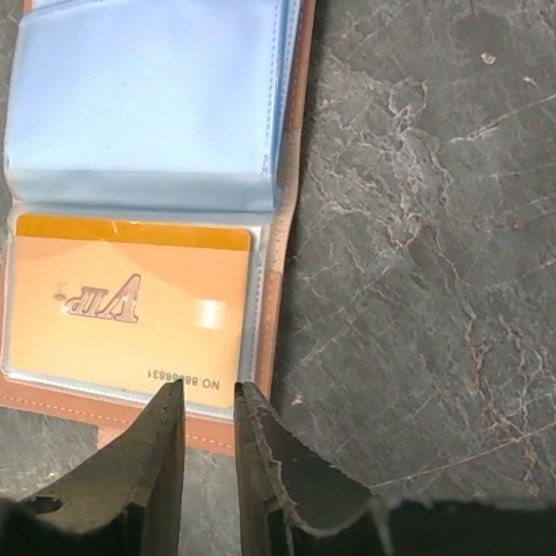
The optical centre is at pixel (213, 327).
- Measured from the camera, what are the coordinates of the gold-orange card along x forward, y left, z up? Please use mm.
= (187, 28, 13)
